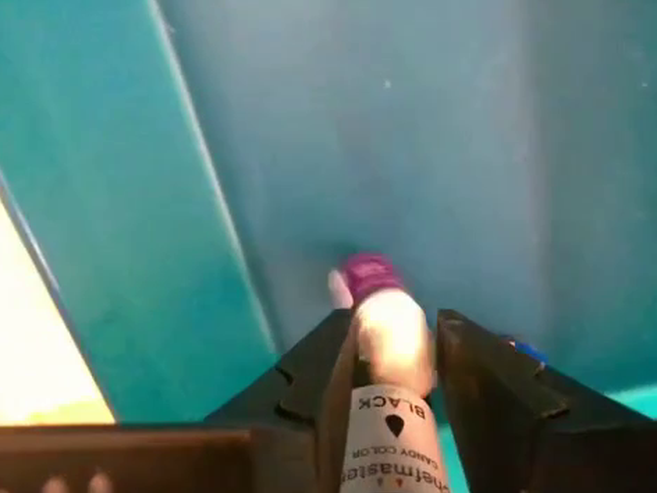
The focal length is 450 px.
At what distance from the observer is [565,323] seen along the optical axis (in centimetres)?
14.1

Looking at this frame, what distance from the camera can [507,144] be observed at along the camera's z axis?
0.405 ft

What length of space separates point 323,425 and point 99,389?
4.1 cm

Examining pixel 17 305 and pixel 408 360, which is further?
pixel 17 305

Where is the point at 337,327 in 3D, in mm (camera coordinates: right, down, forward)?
(2, 17, 93)

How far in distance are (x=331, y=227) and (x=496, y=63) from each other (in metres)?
0.063

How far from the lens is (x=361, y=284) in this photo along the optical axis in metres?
0.116

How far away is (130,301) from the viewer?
0.090m

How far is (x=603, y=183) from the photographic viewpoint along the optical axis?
125 mm

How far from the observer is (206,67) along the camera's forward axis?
12.1 cm

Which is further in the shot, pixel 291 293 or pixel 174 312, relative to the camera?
pixel 291 293

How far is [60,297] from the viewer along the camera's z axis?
7.3cm

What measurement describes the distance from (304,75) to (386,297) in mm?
63

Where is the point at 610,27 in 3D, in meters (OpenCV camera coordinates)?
(0.073, -0.057, 0.112)

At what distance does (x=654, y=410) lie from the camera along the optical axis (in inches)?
5.63

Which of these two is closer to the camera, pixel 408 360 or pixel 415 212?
pixel 408 360

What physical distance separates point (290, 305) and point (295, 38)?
0.254ft

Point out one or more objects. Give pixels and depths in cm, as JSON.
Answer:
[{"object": "small white bottle", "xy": [387, 362], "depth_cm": 10.1}, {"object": "purple-capped bottle", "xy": [363, 276], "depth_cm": 12.0}]
